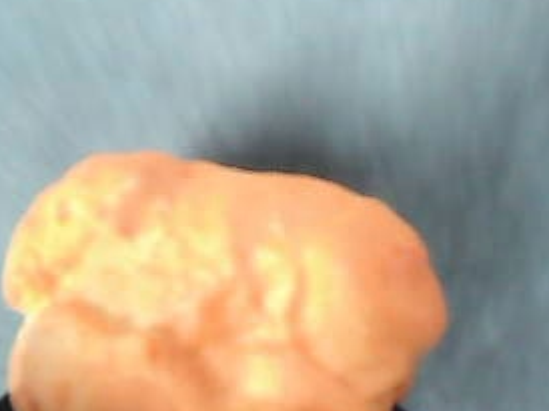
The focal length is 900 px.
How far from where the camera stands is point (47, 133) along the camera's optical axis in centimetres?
15.6

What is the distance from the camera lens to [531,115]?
0.498 feet

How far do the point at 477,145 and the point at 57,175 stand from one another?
0.233 ft

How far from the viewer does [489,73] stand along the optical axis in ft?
0.502

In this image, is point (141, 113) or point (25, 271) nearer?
point (25, 271)

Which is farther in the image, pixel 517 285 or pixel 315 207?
pixel 517 285

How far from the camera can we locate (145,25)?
157 mm

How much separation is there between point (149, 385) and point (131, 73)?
83 millimetres

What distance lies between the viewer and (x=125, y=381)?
0.280 feet

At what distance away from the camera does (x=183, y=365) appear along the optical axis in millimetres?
88

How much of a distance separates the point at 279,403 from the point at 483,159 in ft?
0.252

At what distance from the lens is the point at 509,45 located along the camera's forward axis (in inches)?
6.04

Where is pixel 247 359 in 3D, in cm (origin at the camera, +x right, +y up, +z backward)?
(-0.3, -1.5, -9.0)

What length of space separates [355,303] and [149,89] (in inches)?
3.03

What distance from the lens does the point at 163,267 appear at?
92 mm

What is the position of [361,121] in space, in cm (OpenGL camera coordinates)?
(1.5, 1.4, -15.3)

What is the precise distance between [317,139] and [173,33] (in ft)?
0.103

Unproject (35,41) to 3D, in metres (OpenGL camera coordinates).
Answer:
(-0.043, 0.029, -0.158)

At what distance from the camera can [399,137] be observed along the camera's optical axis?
0.153m

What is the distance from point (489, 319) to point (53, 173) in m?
0.077
